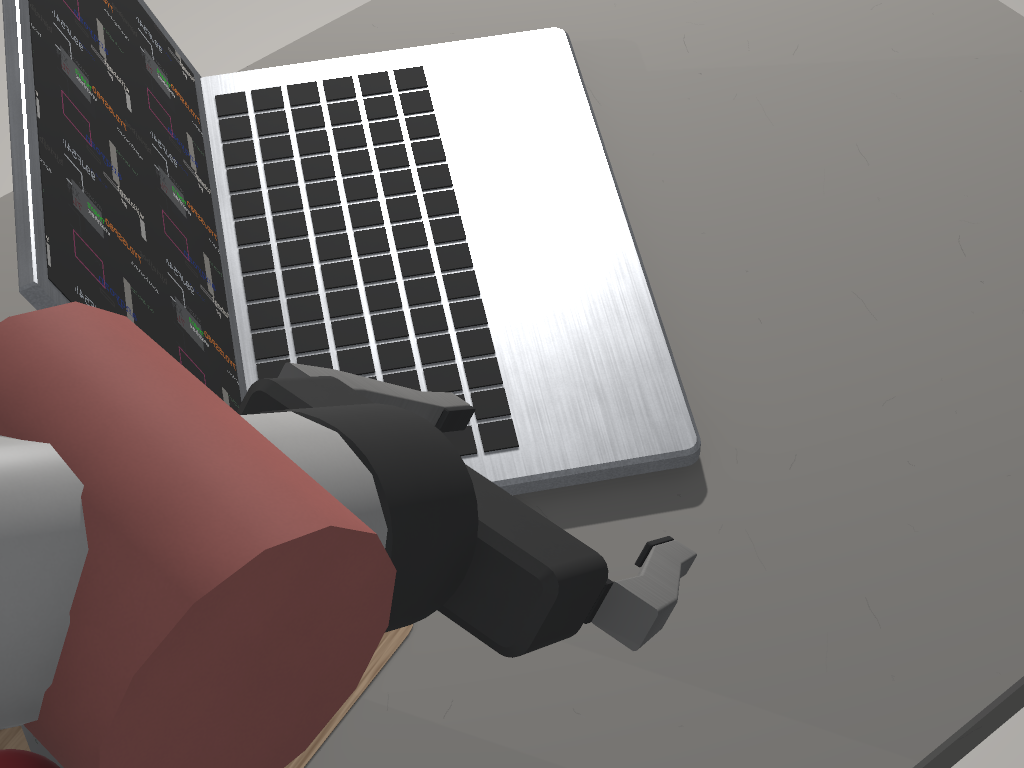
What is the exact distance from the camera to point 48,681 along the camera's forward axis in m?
0.442

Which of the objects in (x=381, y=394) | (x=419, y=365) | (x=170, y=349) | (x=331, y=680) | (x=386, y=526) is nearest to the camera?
(x=331, y=680)

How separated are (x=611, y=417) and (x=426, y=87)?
0.243m

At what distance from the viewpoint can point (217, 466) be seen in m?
0.457

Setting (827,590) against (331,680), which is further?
(827,590)

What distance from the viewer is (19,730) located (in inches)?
34.06

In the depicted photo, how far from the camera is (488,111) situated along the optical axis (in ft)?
3.563

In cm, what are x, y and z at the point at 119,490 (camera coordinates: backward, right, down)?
(-44.9, -8.5, 2.3)

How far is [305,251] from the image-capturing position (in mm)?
1022

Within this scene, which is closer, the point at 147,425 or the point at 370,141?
the point at 147,425

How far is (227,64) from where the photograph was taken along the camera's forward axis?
251.4 cm

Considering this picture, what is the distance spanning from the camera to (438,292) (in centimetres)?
100.3

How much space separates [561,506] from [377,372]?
110mm

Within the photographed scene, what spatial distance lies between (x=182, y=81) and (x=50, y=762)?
400 millimetres

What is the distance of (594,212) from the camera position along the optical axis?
3.402ft

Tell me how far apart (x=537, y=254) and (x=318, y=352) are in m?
0.121

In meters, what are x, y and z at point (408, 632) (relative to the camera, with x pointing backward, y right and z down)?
(-0.893, -0.044, 0.107)

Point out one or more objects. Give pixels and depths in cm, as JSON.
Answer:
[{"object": "laptop", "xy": [352, 229], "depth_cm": 103.2}]
